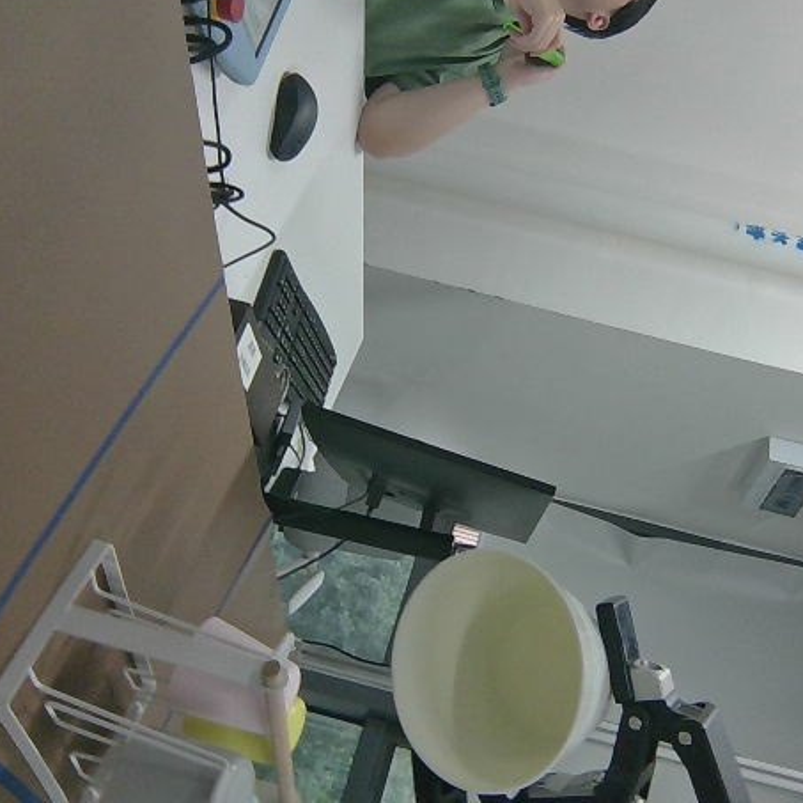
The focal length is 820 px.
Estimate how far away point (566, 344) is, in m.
2.459
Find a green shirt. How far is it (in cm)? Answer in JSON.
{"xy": [438, 13], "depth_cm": 133.5}
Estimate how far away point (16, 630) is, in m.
0.547
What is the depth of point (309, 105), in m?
1.042
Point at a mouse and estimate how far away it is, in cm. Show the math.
Position in the image: (296, 103)
Opposite edges: (289, 158), (300, 75)
Size in the image = sqrt((300 - 289)^2 + (158 - 75)^2) = 84 px
Physical size: about 10.2 cm
Depth = focal length * physical size / size in the image = 820 * 10.2 / 84 = 99.6 cm
